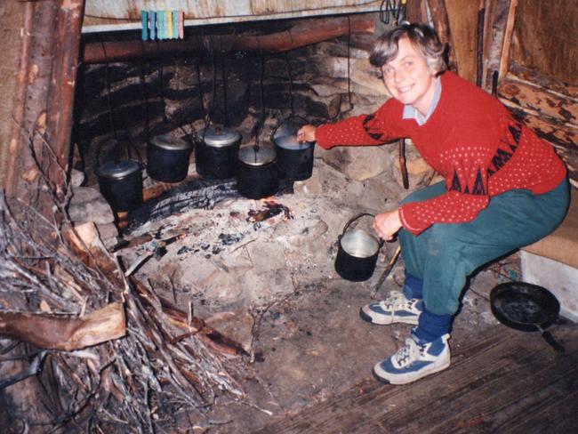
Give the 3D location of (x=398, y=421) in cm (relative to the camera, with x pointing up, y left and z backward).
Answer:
(-111, -59, -243)

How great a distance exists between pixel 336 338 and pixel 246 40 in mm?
2132

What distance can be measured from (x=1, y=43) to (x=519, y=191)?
9.19ft

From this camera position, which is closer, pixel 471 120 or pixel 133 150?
pixel 471 120

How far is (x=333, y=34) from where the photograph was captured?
11.2ft

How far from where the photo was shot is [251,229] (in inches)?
137

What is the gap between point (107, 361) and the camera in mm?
2174

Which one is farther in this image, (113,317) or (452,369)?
(452,369)

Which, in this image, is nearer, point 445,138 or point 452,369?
point 445,138

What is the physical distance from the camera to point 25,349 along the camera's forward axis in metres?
2.14

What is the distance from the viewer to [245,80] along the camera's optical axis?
3.57 metres

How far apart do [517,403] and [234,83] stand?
113 inches

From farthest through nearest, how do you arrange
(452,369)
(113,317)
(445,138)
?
1. (452,369)
2. (445,138)
3. (113,317)

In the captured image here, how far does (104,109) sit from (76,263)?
4.11 feet

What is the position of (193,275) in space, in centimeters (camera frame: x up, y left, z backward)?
(-42, 69, -325)

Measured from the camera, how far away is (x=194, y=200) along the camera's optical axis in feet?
11.6

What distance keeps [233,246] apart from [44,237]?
1.35 meters

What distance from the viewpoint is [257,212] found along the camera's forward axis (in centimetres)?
354

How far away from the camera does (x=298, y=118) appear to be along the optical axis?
3779 mm

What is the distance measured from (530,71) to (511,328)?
1847 millimetres

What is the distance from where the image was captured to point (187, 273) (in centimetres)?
326

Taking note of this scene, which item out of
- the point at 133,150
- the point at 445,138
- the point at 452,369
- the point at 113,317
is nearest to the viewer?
the point at 113,317

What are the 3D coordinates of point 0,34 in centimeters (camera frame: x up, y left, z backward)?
(86, 136, -212)
